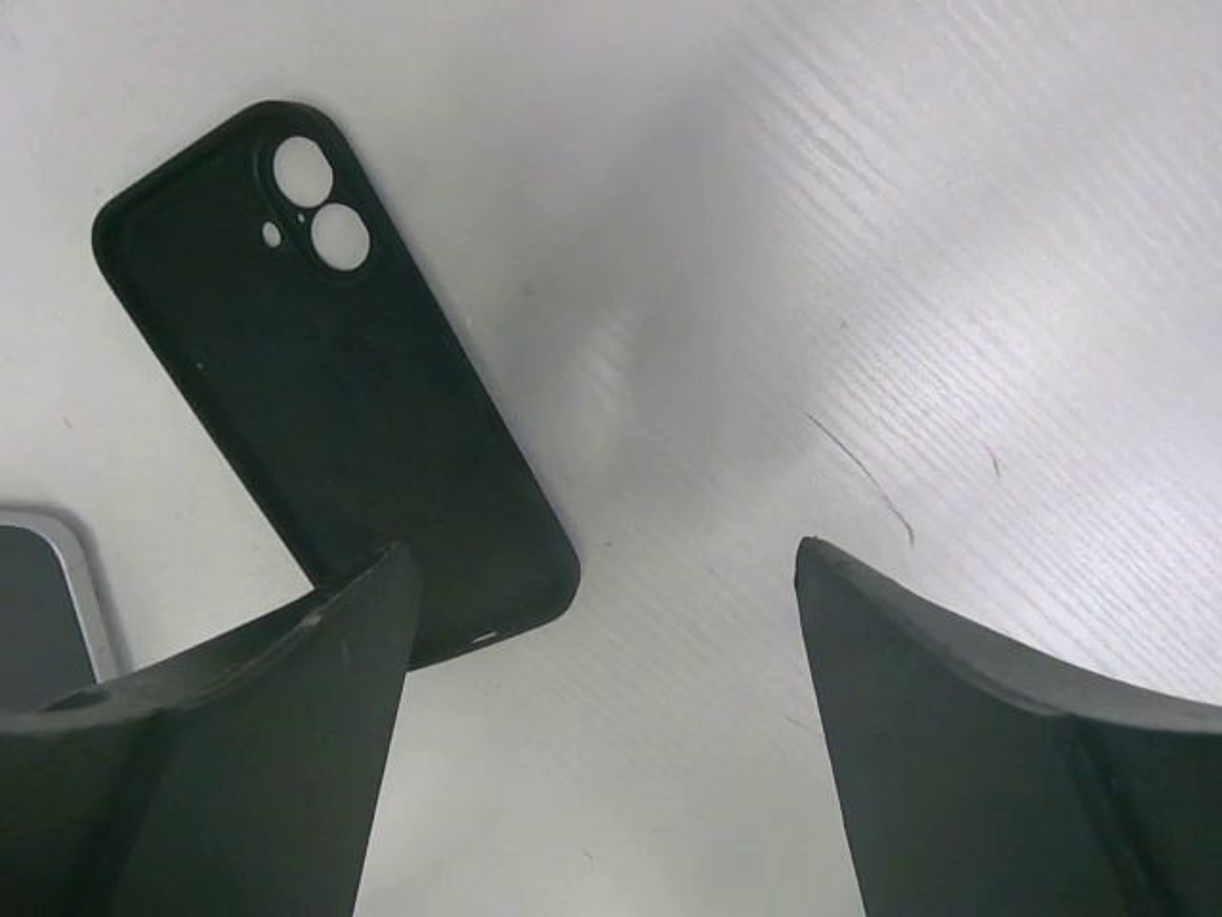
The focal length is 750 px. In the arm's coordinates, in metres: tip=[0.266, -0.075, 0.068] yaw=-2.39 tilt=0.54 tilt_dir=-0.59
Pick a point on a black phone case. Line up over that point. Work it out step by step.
Black phone case: pixel (333, 383)
Where the gripper would land: (636, 462)
Offset right in the picture ≈ -0.083 m
Offset up in the picture ≈ 0.021 m
Picture right, in the arm's axes = (cos(yaw), sin(yaw)) = (cos(-2.39), sin(-2.39)) = (-0.731, -0.683)
Picture up, in the arm's axes = (-sin(yaw), cos(yaw)) = (0.683, -0.731)
Move = offset right × picture right + offset up × picture up = -0.083 × (-0.731, -0.683) + 0.021 × (0.683, -0.731) = (0.075, 0.041) m
New position = tip + move = (0.266, -0.075) + (0.075, 0.041) = (0.341, -0.034) m
Length of the move = √(0.075² + 0.041²) = 0.085 m
Lined up already (within 0.02 m)? 0.085 ≥ 0.02, so no
